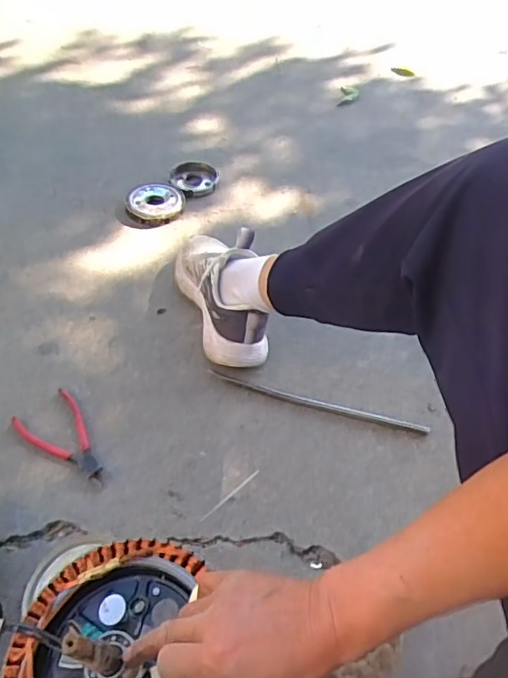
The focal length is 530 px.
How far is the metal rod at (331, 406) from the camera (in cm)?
73.0
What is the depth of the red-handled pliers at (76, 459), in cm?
66.1
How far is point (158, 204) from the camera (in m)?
0.97
